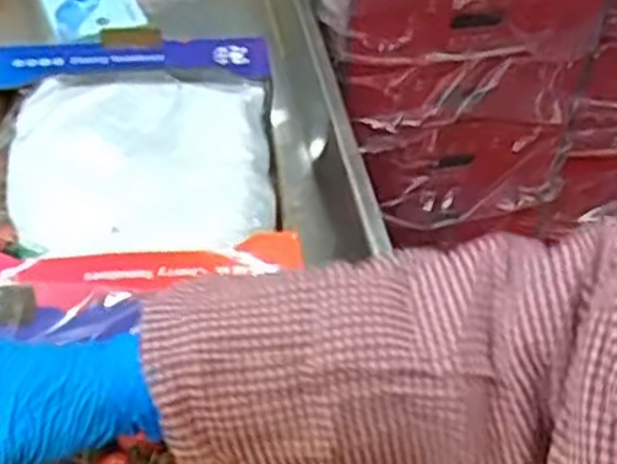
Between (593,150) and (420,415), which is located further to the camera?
(593,150)

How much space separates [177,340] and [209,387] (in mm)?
25

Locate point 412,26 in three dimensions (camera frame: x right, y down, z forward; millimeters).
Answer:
(106, -213, 954)

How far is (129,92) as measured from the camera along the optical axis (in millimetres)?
876

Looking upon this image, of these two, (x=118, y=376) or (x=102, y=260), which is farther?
(x=102, y=260)

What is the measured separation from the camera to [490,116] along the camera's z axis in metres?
1.052

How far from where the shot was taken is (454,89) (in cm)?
101.8

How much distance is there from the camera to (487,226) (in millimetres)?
1122

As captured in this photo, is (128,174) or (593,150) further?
(593,150)

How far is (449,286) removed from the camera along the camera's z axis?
40.4 cm

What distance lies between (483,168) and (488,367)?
76.4cm

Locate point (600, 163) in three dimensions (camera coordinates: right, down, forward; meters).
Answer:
(0.360, -0.085, 1.152)

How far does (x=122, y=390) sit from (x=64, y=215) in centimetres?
40.5

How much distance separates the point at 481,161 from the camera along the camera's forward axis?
1.113 m

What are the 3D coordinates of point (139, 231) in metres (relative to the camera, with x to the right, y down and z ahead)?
(-0.145, -0.001, 0.768)

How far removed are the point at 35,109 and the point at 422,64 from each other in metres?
0.396

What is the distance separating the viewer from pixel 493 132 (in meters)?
1.076

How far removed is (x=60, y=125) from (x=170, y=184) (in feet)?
0.412

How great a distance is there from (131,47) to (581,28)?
488 mm

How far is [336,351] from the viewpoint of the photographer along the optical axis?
0.379m

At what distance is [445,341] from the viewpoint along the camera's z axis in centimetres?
38.2

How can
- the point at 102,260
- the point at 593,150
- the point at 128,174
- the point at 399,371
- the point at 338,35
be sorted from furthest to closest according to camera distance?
the point at 593,150, the point at 338,35, the point at 128,174, the point at 102,260, the point at 399,371

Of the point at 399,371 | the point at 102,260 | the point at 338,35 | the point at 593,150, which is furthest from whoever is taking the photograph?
the point at 593,150
